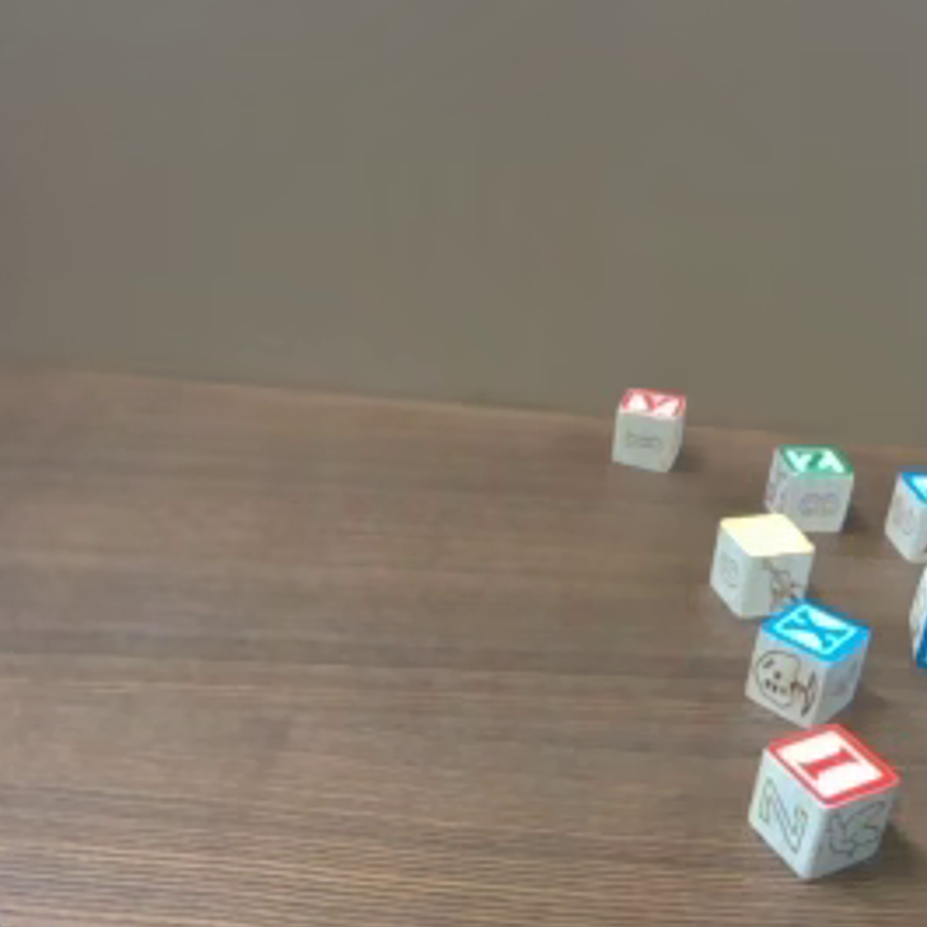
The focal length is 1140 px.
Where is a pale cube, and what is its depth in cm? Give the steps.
Pixel: (827, 792)
Edge pixels: (768, 745), (875, 852)
Size in pixels = sqrt((875 - 768)**2 + (852 - 745)**2) = 151 px
Actual size ~ 4.6 cm
Distance from the camera = focal length * actual size / size in pixels = 1140 * 4.6 / 151 = 34.7 cm
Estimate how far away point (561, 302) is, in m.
0.593
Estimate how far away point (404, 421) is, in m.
0.589
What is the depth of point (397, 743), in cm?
37.4
